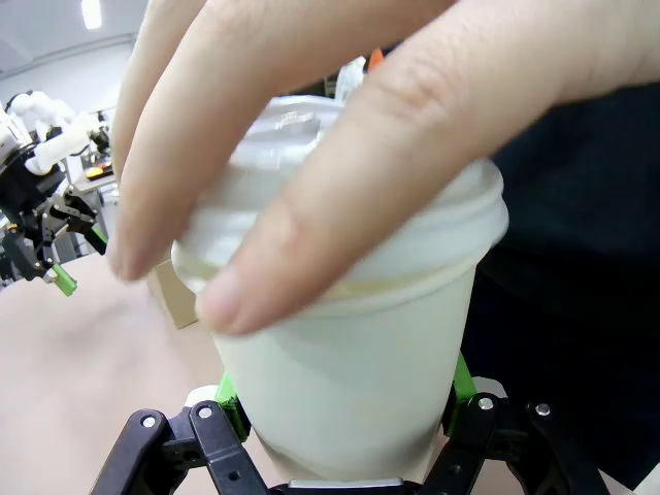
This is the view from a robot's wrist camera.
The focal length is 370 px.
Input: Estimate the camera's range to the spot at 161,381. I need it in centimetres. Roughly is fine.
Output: 35 cm.
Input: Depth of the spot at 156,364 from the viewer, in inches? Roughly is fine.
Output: 15 in.
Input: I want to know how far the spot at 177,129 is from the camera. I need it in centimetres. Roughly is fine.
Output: 6 cm.
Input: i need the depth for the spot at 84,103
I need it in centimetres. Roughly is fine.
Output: 467 cm.
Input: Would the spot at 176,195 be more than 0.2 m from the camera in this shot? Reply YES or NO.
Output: NO.
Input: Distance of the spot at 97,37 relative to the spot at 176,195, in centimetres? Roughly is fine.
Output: 640 cm.
